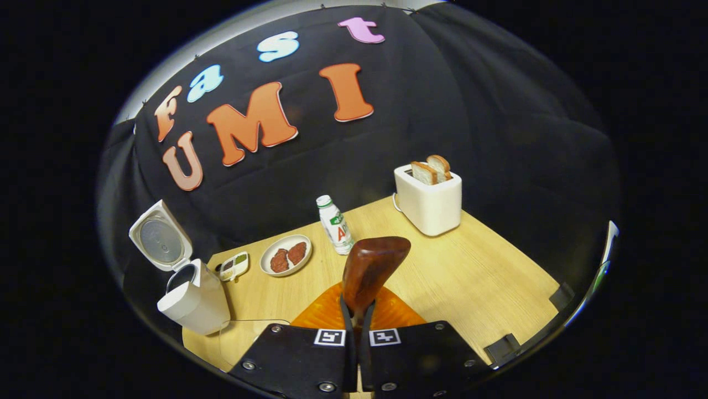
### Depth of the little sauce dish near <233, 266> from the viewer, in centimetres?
Around 53.9 centimeters.

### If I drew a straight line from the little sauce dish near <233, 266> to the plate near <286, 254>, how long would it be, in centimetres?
approx 26.7 centimeters

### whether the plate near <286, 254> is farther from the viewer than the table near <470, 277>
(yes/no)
yes

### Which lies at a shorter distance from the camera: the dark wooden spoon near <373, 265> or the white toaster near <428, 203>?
The nearer one is the dark wooden spoon.

